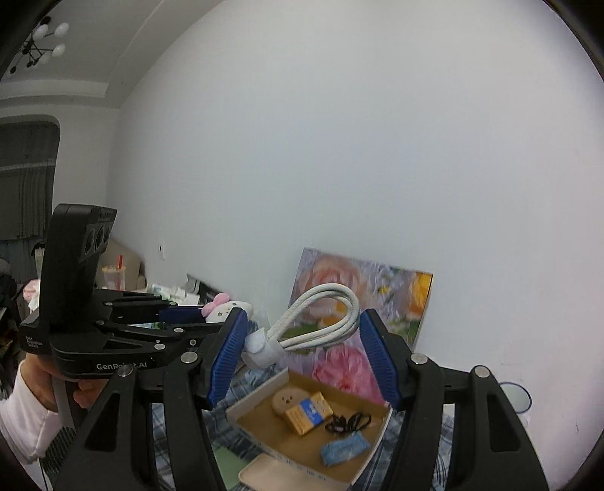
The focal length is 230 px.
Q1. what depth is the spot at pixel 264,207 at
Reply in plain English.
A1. Maybe 637 mm.

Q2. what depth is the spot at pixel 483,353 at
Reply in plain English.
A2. Maybe 356 mm.

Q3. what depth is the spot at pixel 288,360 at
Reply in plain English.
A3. Maybe 509 mm.

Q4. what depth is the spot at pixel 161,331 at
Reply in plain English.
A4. Maybe 128 mm.

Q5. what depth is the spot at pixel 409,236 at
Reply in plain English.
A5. Maybe 441 mm.

